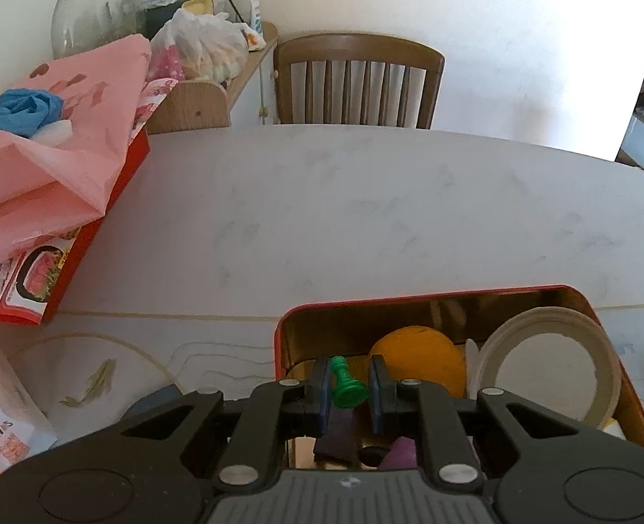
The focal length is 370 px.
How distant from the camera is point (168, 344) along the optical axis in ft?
0.782

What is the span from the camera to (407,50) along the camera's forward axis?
85.9 centimetres

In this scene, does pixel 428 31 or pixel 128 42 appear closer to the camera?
pixel 128 42

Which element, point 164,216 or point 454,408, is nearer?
point 454,408

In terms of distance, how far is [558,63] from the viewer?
901mm

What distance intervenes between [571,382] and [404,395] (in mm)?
101

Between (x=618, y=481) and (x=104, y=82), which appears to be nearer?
(x=618, y=481)

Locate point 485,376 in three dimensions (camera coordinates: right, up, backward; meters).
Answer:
(0.080, -0.057, -0.167)

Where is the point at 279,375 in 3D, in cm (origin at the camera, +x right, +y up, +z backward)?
(-1.9, -4.9, -15.7)

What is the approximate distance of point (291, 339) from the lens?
18.8 centimetres

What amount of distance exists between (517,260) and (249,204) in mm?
251

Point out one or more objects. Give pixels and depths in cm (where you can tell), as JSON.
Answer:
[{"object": "green chess pawn", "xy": [346, 384]}, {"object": "beige lid", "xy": [551, 372], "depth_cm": 14.8}, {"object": "table", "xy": [353, 212], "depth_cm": 34.1}, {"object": "pink bag", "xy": [53, 152], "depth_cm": 14.6}, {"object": "blue cloth", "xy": [18, 109]}, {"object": "red tin", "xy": [571, 294], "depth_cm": 18.7}]

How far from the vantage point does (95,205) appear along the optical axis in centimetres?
15.8

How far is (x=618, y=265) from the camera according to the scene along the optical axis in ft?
0.957

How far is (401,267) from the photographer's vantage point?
0.954ft

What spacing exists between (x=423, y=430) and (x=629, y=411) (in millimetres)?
157

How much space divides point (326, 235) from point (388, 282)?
0.072 m

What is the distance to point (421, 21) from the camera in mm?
868
